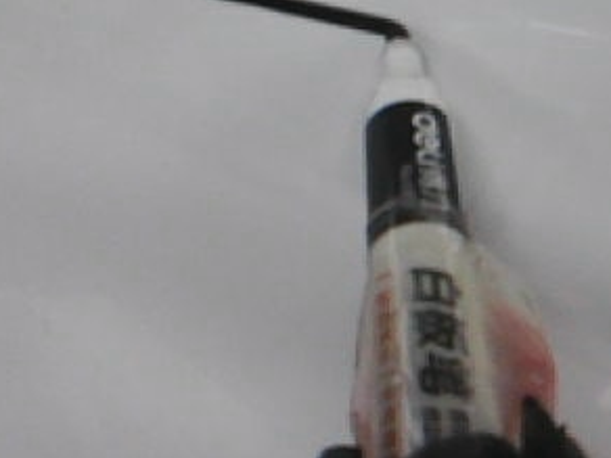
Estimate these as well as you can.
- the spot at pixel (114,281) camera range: 25.9 cm
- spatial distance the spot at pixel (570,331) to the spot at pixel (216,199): 8.2 cm
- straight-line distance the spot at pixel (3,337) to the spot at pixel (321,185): 12.5 cm
